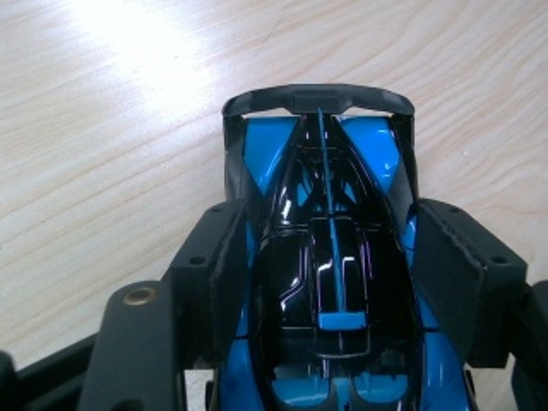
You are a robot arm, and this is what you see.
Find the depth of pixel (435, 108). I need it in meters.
around 0.178 meters
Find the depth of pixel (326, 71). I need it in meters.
around 0.195 meters
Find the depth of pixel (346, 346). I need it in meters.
around 0.075 meters
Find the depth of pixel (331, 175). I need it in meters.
around 0.096 meters
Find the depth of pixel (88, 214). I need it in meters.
around 0.149 meters
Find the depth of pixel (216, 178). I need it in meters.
around 0.157 meters
